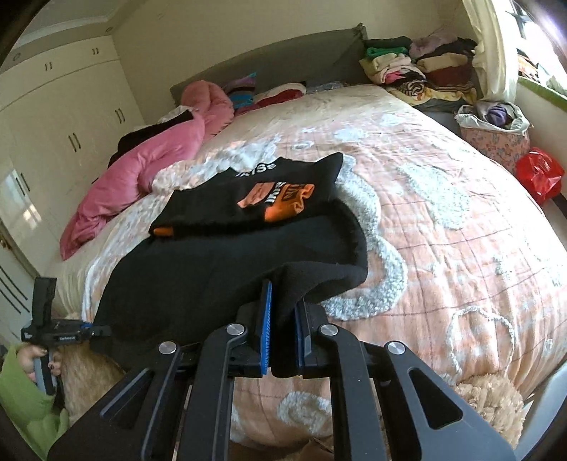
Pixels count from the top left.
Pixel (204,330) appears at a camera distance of 7 inches.
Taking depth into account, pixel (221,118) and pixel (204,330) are 60 inches apart.
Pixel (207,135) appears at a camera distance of 46 inches.
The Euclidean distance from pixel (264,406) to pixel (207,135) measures 52 inches.
